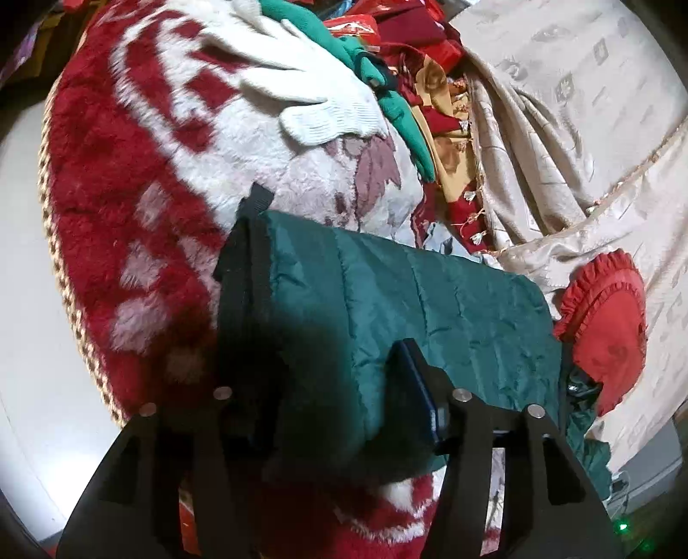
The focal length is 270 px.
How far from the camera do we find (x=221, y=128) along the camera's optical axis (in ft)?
0.288

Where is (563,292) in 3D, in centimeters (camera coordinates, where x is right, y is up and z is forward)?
(47.8, -2.2, 42.2)

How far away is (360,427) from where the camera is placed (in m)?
0.088

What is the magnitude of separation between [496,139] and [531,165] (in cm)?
9.2

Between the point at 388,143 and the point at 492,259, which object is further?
the point at 492,259

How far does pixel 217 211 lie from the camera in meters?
0.093

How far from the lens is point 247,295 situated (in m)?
0.085

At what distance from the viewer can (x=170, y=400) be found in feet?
0.234

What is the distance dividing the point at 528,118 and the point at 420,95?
29.9 cm

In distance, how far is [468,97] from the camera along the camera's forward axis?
1.451 ft

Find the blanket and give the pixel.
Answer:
(128, 224)

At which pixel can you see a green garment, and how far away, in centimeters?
(387, 95), 24.4 centimeters

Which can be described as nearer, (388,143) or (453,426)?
(453,426)

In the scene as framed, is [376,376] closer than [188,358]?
No

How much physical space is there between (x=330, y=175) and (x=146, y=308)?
0.399 ft

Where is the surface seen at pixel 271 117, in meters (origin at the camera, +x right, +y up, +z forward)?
(-0.033, 0.077, 0.105)

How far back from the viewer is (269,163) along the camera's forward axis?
11.0cm

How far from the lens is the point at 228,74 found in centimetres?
8.6

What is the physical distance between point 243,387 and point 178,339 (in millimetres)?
29
